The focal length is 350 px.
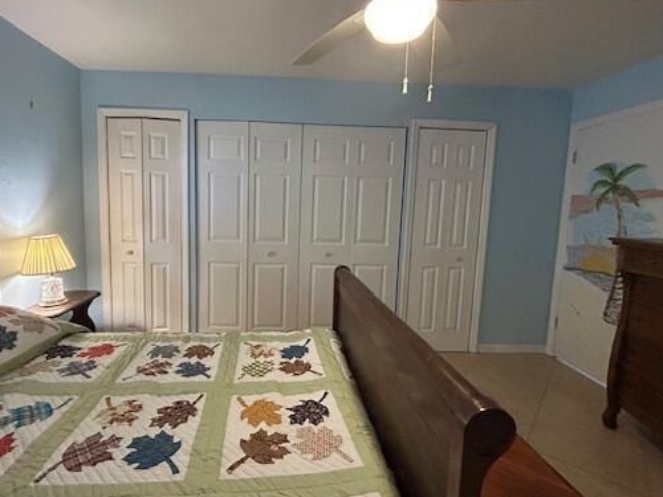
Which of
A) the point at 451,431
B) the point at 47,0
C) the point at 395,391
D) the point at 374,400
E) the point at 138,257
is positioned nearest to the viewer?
the point at 451,431

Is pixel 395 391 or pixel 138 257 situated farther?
pixel 138 257

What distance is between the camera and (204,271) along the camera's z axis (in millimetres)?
3025

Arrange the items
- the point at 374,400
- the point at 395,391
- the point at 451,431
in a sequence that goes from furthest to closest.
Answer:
the point at 374,400
the point at 395,391
the point at 451,431

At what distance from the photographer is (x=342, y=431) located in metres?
1.06

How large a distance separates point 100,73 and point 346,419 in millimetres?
3191

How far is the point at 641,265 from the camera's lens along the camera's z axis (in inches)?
84.9

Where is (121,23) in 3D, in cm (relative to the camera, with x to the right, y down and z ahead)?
(-128, -137, 197)

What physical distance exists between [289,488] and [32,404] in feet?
3.01

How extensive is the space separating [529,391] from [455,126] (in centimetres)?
220

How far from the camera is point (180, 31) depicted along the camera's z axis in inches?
81.7

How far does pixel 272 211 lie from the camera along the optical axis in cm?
303

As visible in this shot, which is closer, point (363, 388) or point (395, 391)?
point (395, 391)

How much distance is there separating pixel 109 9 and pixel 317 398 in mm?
2309

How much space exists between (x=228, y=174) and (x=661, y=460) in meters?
3.35

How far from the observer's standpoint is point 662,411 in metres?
2.04

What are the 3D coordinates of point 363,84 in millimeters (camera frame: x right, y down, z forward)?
(259, -1418, 3004)

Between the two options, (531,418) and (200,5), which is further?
(531,418)

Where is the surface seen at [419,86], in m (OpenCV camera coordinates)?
(0.73, -1.39, 3.04)

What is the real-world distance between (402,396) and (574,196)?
3.01m

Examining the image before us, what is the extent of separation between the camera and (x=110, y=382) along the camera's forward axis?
1256 millimetres

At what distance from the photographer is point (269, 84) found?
2890 mm

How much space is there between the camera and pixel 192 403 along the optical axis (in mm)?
1163
